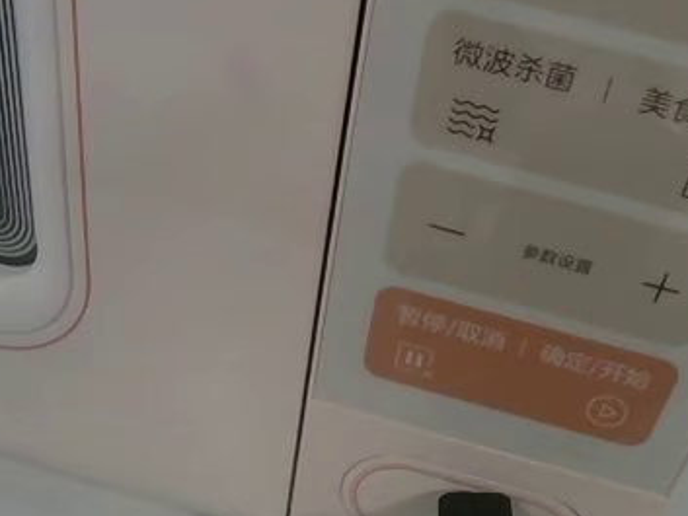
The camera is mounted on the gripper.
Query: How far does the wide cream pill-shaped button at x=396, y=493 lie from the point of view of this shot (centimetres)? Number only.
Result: 17.2
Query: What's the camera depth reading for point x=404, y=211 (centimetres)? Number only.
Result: 13.4
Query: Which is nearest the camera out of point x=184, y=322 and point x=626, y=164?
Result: point x=626, y=164
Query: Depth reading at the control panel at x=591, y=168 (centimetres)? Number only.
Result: 12.0
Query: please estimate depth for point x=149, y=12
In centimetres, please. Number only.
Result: 12.9
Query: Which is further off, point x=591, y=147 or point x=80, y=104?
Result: point x=80, y=104
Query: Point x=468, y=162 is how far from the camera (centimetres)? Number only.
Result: 12.5
